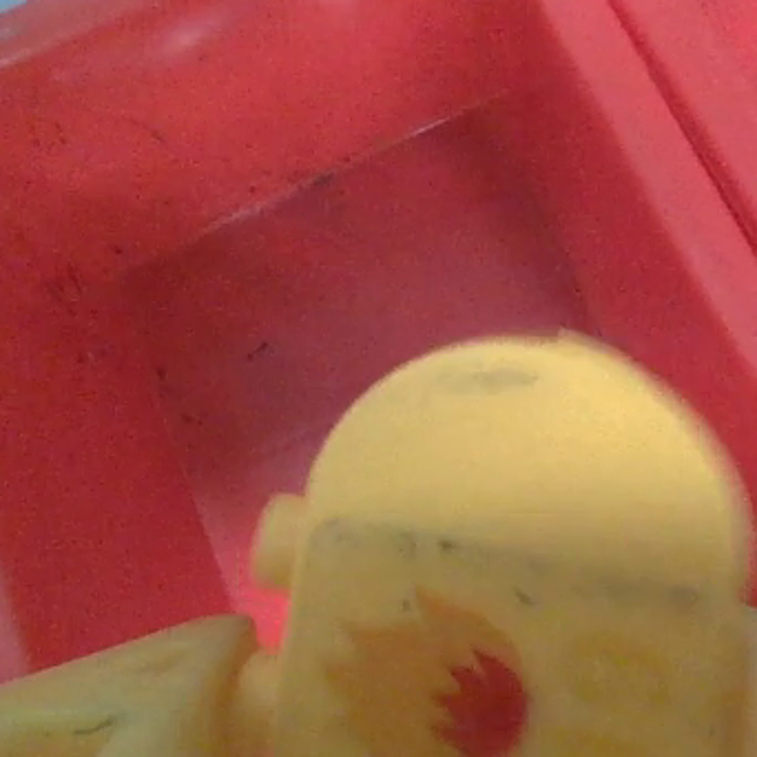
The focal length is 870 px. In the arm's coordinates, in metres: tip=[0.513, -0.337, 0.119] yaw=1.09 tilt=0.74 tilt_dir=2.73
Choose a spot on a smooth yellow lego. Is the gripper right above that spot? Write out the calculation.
Smooth yellow lego: pixel (507, 534)
Where the gripper would land: (475, 653)
Gap right in the image ≈ 0.005 m
Gap up in the image ≈ 0.012 m
Image right, in the arm's axes = (cos(yaw), sin(yaw)) = (cos(1.09), sin(1.09)) = (0.462, 0.887)
Image up, in the arm's axes = (-sin(yaw), cos(yaw)) = (-0.887, 0.462)
Move = gap right · image right + gap up · image up = 0.005 · (0.462, 0.887) + 0.012 · (-0.887, 0.462) = (-0.008, 0.010) m
Target = tip + move = (0.513, -0.337) + (-0.008, 0.010) = (0.505, -0.327) m
Distance to move = √((-0.008)² + 0.010²) = 0.013 m
Lined up (within 0.02 m)? 0.013 < 0.02, so yes
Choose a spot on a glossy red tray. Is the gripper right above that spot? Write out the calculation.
Glossy red tray: pixel (740, 280)
Where the gripper would land: (475, 653)
Gap right in the image ≈ 0.037 m
Gap up in the image ≈ 0.046 m
Image right, in the arm's axes = (cos(yaw), sin(yaw)) = (cos(1.09), sin(1.09)) = (0.462, 0.887)
Image up, in the arm's axes = (-sin(yaw), cos(yaw)) = (-0.887, 0.462)
Move = gap right · image right + gap up · image up = 0.037 · (0.462, 0.887) + 0.046 · (-0.887, 0.462) = (-0.024, 0.054) m
Target = tip + move = (0.513, -0.337) + (-0.024, 0.054) = (0.489, -0.283) m
Distance to move = √((-0.024)² + 0.054²) = 0.059 m
Lined up (within 0.02 m)? 0.059 ≥ 0.02, so no
